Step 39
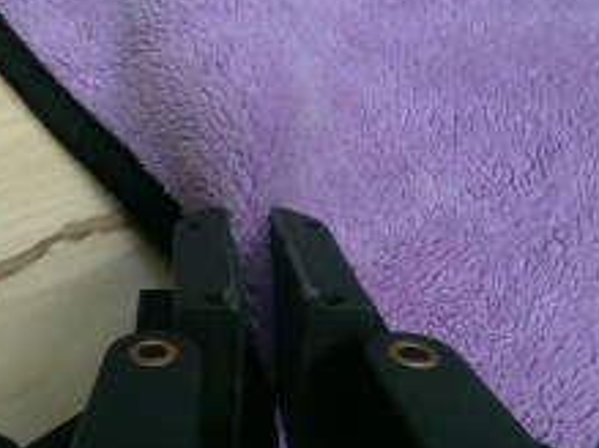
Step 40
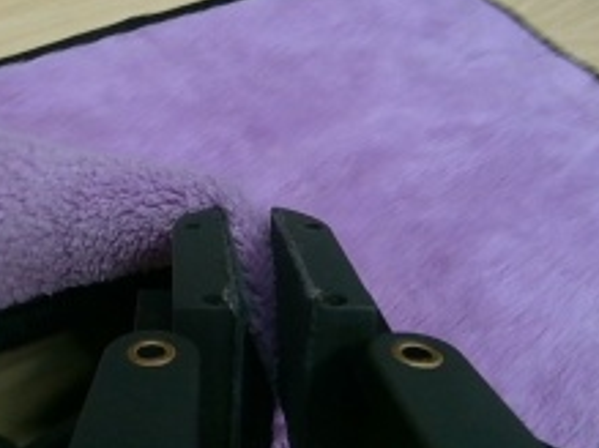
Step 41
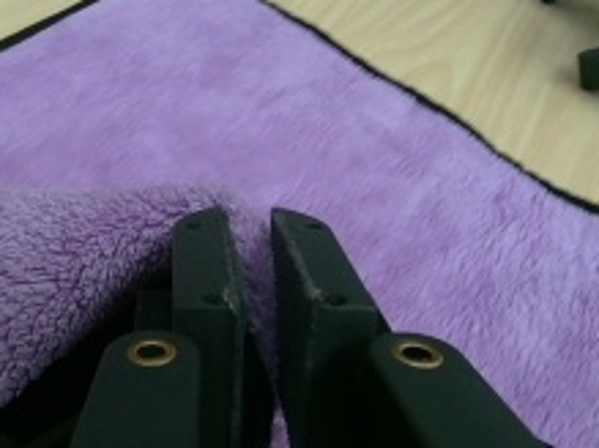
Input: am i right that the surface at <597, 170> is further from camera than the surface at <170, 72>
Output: yes
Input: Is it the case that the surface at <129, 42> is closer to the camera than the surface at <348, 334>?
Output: no
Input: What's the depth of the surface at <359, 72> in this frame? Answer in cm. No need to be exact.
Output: 27 cm
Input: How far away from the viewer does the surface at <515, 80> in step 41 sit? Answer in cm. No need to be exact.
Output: 31 cm
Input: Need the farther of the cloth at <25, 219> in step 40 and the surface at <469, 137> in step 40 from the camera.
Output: the surface at <469, 137> in step 40
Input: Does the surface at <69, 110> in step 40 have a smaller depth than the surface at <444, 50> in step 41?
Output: yes
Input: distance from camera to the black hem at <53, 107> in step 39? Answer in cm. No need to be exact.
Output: 12 cm
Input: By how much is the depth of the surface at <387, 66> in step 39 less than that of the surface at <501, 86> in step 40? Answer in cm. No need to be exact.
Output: 14 cm
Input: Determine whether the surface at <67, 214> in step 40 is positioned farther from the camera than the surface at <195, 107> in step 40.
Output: no
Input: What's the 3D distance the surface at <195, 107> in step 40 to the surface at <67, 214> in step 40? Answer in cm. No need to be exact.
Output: 14 cm
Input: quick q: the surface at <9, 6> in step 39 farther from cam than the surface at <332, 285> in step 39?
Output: yes
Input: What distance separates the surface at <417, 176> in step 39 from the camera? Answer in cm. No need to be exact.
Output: 15 cm
